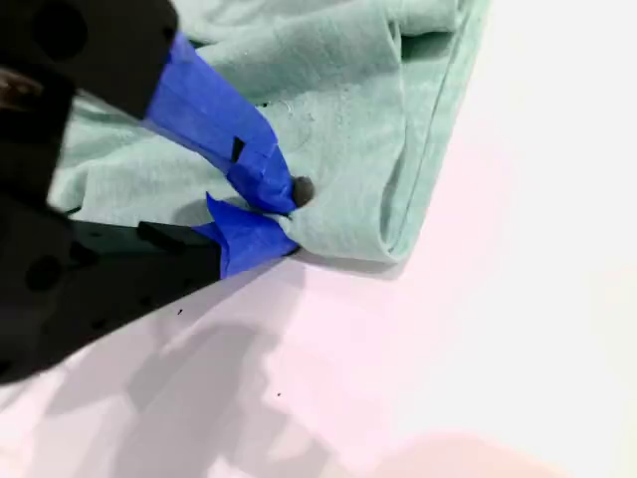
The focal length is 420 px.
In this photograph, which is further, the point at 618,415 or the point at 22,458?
the point at 22,458

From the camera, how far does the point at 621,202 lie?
0.12 m

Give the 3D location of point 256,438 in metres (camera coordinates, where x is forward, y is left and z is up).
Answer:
(0.125, 0.024, -0.066)

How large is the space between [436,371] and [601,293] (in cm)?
4.8

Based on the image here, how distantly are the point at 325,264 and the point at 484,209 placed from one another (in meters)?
0.05

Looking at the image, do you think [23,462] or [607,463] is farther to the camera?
[23,462]

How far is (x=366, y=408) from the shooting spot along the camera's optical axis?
0.391 feet

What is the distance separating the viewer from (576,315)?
112 mm

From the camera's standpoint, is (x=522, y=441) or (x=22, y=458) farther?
(x=22, y=458)

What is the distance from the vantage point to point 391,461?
112 mm

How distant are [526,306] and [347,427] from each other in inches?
2.38

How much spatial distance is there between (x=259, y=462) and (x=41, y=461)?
0.255 feet

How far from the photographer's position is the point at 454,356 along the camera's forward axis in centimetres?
11.7

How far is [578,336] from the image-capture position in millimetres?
110

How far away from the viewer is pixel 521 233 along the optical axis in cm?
12.4

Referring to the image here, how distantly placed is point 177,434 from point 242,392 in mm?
24

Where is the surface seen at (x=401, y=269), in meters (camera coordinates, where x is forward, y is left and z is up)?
(0.131, -0.019, -0.013)

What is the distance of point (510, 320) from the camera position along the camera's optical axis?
4.58 inches

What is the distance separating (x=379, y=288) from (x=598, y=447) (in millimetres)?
66

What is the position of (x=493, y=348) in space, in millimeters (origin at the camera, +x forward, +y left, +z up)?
(115, -40, -34)

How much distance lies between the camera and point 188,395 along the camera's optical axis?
13.6 cm
